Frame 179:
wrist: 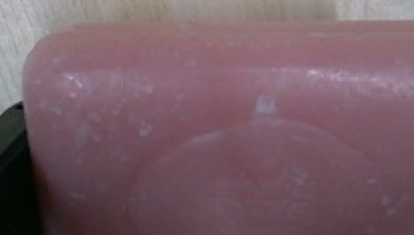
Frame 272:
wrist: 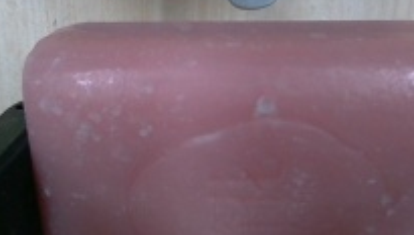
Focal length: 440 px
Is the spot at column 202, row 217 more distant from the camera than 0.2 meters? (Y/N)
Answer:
N
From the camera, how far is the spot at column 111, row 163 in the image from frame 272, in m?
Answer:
0.073 meters
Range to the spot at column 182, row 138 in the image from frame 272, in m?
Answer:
0.071 meters
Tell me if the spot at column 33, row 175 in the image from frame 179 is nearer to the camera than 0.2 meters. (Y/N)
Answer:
Y
